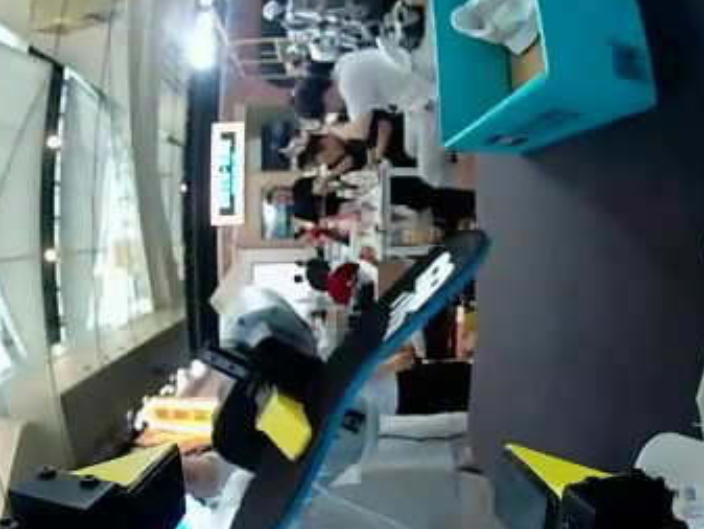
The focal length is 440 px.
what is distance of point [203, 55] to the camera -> roughly 20.9 ft
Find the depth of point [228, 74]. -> roughly 21.7 ft
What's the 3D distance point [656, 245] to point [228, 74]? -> roughly 24.2 ft
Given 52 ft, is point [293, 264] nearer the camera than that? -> yes
